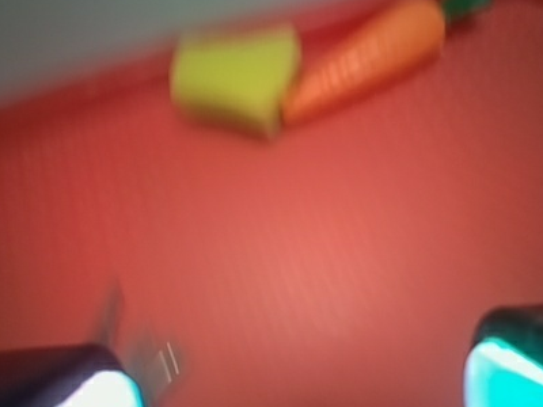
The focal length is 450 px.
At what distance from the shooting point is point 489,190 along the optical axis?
215 mm

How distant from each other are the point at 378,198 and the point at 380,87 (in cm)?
6.2

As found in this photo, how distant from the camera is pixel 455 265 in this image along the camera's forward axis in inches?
8.07

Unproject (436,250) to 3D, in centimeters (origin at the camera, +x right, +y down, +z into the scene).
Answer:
(7.8, 2.2, 20.8)

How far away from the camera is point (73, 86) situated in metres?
0.237

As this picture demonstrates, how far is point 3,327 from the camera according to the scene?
0.208m

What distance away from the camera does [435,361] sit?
193 mm

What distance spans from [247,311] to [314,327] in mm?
31

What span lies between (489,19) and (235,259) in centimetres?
19.6

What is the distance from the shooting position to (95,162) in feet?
0.754

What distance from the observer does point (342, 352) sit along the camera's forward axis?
0.196 m

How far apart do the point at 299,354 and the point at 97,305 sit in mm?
95

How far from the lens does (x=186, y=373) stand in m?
0.197

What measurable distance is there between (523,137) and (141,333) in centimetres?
21.2

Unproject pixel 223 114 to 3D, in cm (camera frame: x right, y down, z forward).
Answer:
(-2.4, -4.5, 22.8)

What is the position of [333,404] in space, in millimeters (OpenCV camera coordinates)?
(26, 88, 190)

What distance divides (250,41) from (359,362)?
0.545 feet

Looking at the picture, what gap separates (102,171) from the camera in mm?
228
